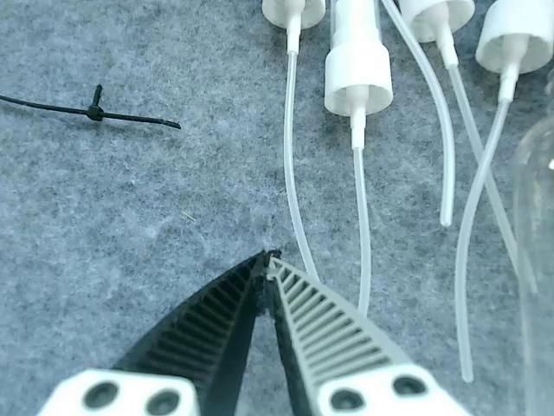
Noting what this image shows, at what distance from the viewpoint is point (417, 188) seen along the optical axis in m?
0.139

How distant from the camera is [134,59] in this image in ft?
0.516

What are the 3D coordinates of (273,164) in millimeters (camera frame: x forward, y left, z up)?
(145, 1, 16)

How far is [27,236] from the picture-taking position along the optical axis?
150mm

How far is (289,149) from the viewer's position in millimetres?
145

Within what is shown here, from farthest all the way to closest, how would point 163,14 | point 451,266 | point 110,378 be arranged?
point 163,14
point 451,266
point 110,378

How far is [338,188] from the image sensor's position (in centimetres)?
14.1

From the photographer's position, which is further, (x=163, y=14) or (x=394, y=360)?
(x=163, y=14)

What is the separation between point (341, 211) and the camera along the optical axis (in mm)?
140

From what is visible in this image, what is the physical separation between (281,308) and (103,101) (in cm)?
11.1

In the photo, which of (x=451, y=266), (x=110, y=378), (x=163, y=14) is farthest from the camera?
(x=163, y=14)

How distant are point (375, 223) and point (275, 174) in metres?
0.040

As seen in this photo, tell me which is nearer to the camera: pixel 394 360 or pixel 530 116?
pixel 394 360

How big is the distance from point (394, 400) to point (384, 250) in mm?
73

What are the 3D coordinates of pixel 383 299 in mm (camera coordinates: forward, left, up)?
(135, -37, -32)

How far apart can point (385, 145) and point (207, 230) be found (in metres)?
0.072

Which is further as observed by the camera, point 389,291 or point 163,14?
point 163,14

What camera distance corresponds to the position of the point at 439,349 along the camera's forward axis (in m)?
0.131

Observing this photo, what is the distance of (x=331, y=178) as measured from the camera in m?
0.142

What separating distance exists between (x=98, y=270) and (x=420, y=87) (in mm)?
137

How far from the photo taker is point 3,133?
15.8 cm

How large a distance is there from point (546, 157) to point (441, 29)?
5.8 cm

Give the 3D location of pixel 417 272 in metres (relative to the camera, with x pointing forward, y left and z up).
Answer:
(0.135, -0.049, -0.022)
